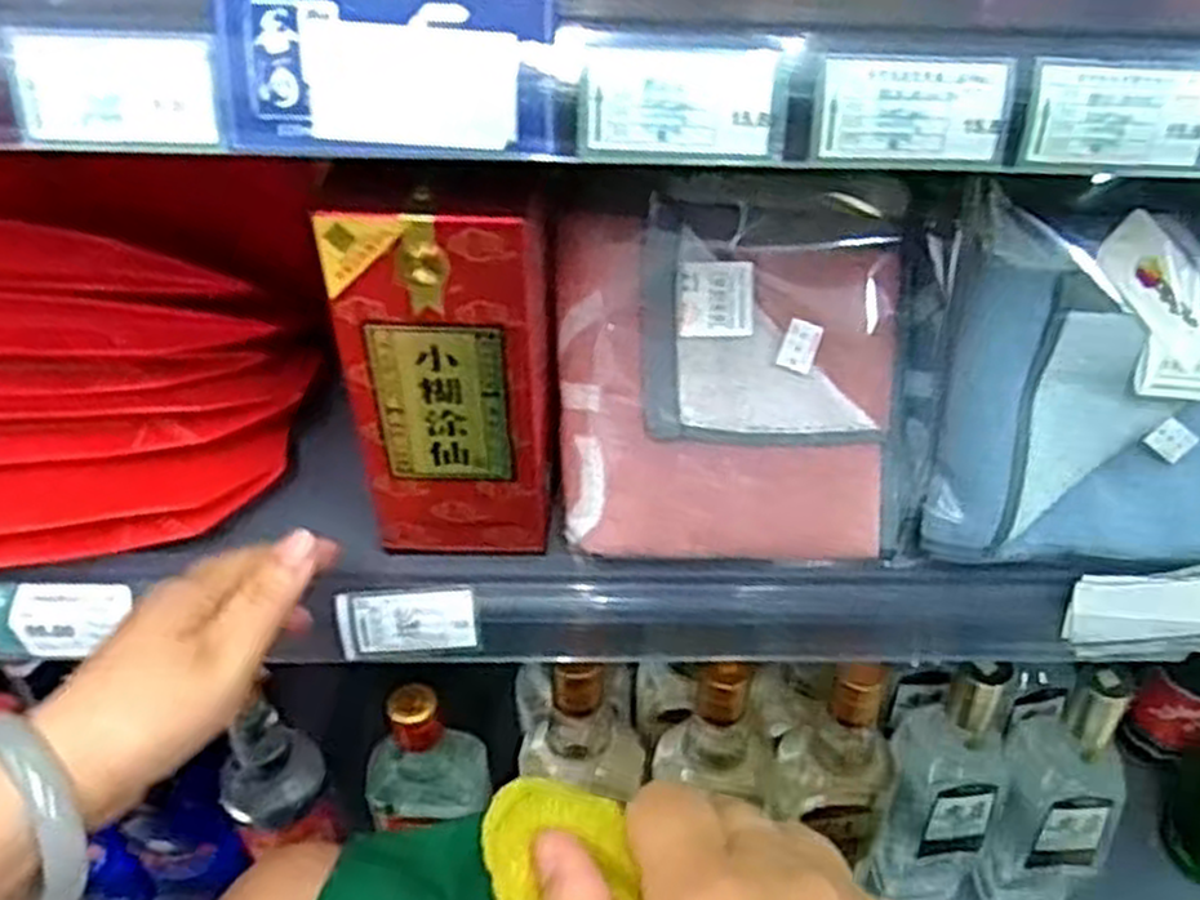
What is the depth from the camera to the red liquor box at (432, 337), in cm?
46.9
